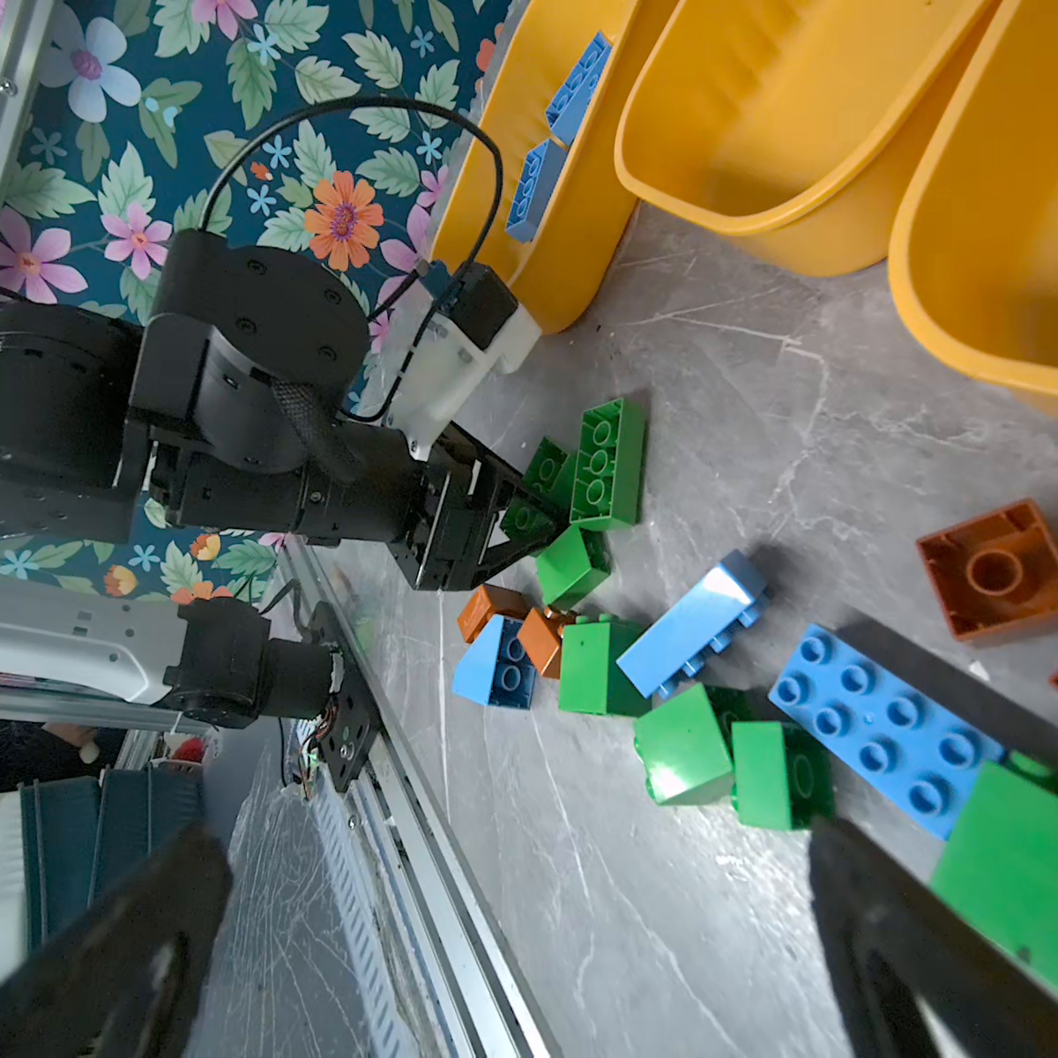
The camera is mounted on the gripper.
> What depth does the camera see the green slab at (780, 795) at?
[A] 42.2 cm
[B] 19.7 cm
B
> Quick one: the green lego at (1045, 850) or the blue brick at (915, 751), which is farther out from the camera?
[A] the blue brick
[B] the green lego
A
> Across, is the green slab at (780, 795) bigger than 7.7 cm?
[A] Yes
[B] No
B
